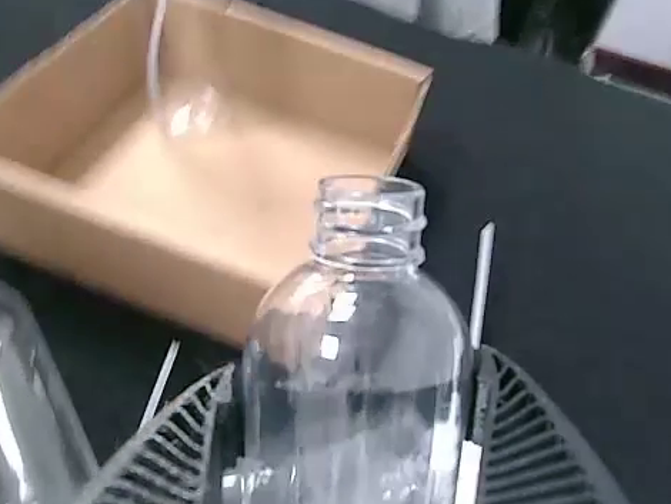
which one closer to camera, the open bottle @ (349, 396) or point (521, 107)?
the open bottle @ (349, 396)
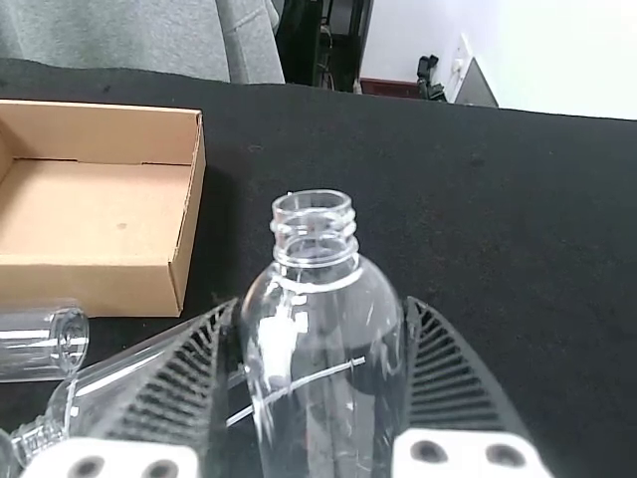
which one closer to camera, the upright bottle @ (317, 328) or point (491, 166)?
the upright bottle @ (317, 328)
